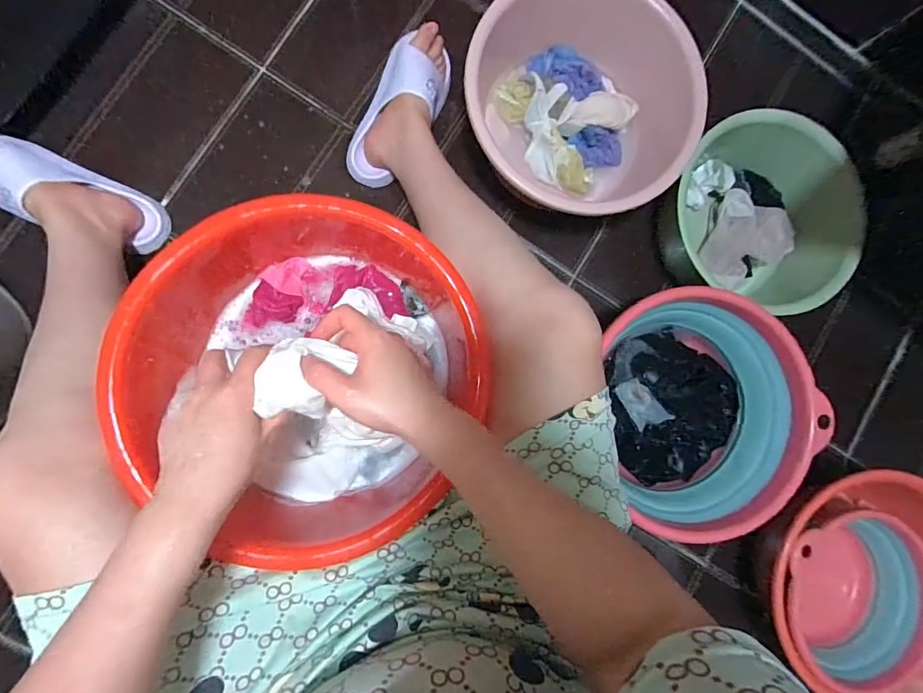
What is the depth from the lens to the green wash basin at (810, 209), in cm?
72.8
